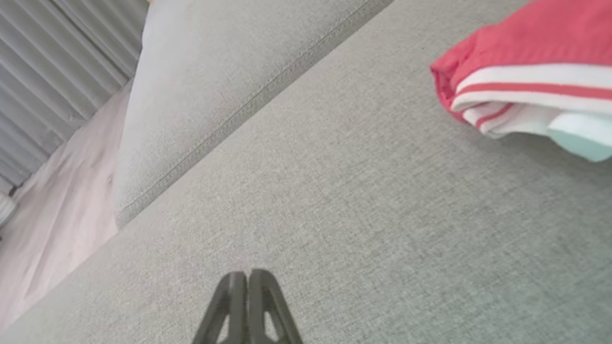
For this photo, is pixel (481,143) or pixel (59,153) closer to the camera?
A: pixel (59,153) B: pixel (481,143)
B
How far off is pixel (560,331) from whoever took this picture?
0.4 ft
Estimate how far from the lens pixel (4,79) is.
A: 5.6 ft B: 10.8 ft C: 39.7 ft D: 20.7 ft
B
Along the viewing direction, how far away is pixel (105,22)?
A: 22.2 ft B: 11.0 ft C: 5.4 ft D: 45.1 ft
B
